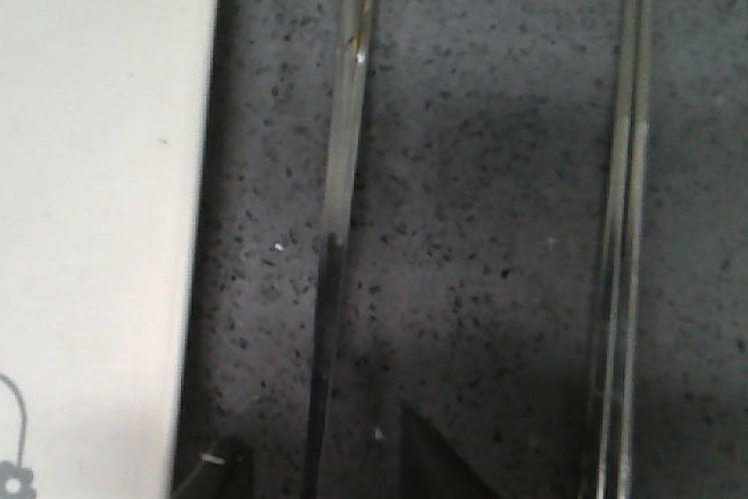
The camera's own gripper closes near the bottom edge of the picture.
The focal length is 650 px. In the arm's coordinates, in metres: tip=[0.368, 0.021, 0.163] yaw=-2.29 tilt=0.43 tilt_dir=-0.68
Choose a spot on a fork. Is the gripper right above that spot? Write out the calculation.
Fork: at (328, 332)
Spot straight below the gripper: (336, 443)
Gap right in the image: about -0.001 m
Gap up in the image: about 0.028 m
Image right, in the arm's axes = (cos(yaw), sin(yaw)) = (cos(-2.29), sin(-2.29)) = (-0.659, -0.752)
Image up, in the arm's axes = (-sin(yaw), cos(yaw)) = (0.752, -0.659)
Move = gap right * image right + gap up * image up = -0.001 * (-0.659, -0.752) + 0.028 * (0.752, -0.659) = (0.022, -0.018) m
Target = tip + move = (0.368, 0.021) + (0.022, -0.018) = (0.390, 0.003) m
Length of the move = sqrt(0.022^2 + (-0.018)^2) = 0.028 m
Lined up (within 0.02 m)? 0.028 >= 0.02, so no
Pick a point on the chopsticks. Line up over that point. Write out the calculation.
Chopsticks: at (619, 290)
Spot straight below the gripper: (336, 443)
Gap right in the image: about 0.073 m
Gap up in the image: about 0.036 m
Image right, in the arm's axes = (cos(yaw), sin(yaw)) = (cos(-2.29), sin(-2.29)) = (-0.659, -0.752)
Image up, in the arm's axes = (-sin(yaw), cos(yaw)) = (0.752, -0.659)
Move = gap right * image right + gap up * image up = 0.073 * (-0.659, -0.752) + 0.036 * (0.752, -0.659) = (-0.021, -0.079) m
Target = tip + move = (0.368, 0.021) + (-0.021, -0.079) = (0.347, -0.058) m
Length of the move = sqrt((-0.021)^2 + (-0.079)^2) = 0.082 m
Lined up to begin with (within 0.02 m)? 0.082 >= 0.02, so no
